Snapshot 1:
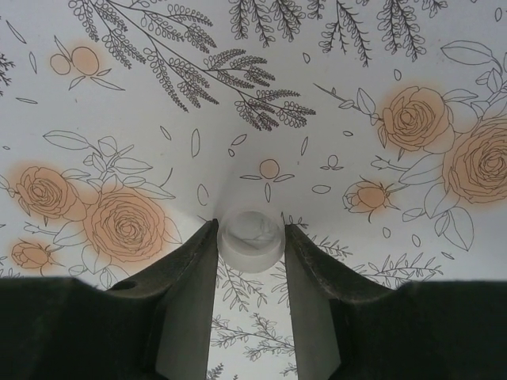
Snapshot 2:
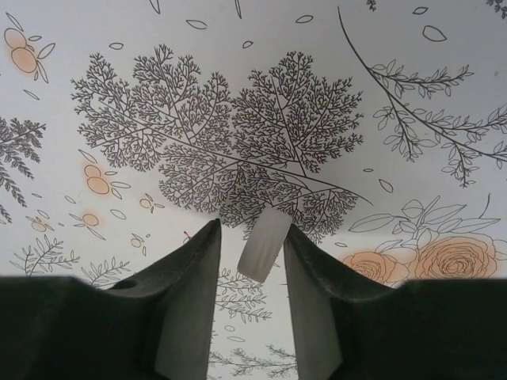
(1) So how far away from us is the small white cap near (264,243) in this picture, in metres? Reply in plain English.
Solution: 0.132 meters from the camera.
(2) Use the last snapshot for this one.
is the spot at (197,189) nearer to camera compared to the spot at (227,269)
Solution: Yes
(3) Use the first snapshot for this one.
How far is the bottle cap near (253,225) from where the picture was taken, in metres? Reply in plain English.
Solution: Somewhere near 0.152 meters.
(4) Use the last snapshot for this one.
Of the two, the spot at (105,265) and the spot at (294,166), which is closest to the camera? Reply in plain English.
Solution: The spot at (294,166) is in front.
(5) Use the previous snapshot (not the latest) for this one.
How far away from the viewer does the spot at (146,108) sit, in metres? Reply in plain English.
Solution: About 0.134 meters from the camera.
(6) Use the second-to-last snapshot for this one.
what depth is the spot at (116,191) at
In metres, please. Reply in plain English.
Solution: It's roughly 0.148 meters from the lens.
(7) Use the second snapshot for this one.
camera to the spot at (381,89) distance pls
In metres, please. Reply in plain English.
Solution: The spot at (381,89) sits about 0.115 meters away.
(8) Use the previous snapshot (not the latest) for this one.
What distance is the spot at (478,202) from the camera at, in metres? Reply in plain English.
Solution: Close to 0.143 meters.
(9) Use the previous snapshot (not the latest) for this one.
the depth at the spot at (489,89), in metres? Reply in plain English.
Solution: Looks like 0.126 meters.
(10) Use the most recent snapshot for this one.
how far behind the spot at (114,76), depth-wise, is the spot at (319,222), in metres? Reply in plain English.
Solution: Roughly 0.024 meters.
